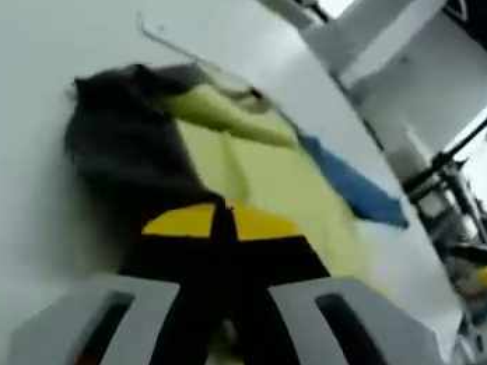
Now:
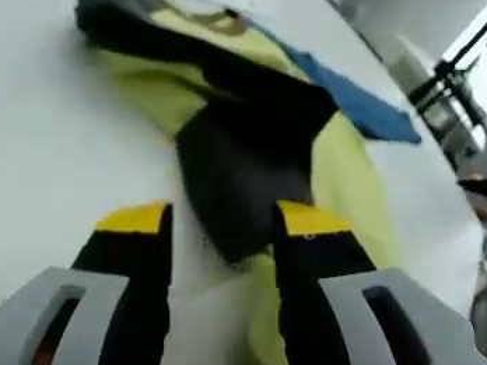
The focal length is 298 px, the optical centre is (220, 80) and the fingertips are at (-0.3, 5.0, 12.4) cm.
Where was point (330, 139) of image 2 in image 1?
[322, 211]
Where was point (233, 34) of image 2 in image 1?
[254, 112]
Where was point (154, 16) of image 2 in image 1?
[194, 87]
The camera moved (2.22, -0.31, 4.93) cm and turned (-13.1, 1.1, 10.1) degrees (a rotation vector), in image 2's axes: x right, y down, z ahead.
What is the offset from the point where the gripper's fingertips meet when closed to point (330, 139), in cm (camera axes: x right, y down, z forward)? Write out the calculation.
Same point in image 1: (322, 211)
Lens distortion: too large to triangulate
Depth ≈ 29.0 cm
Right of the camera ≈ 11.5 cm
Down from the camera ≈ 6.1 cm
From the fingertips = (right, down, depth) - fingertips = (11.5, 6.1, 29.0) - (-0.3, 5.0, 12.4) = (11.8, 1.1, 16.6) cm
If I closed now, would that point be between the fingertips? no
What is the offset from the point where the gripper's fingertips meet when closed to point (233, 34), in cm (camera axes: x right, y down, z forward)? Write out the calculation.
Same point in image 1: (254, 112)
Lens distortion: too large to triangulate
Depth ≈ 31.6 cm
Right of the camera = (x - centre x) × depth / focal length = (233 - 220) × 31.6 / 298 = 1.4 cm
Down from the camera = (y - centre y) × depth / focal length = (34 - 80) × 31.6 / 298 = -4.9 cm
From the fingertips = (right, down, depth) - fingertips = (1.4, -4.9, 31.6) - (-0.3, 5.0, 12.4) = (1.7, -9.9, 19.2) cm
If I closed now, would that point be between the fingertips? no
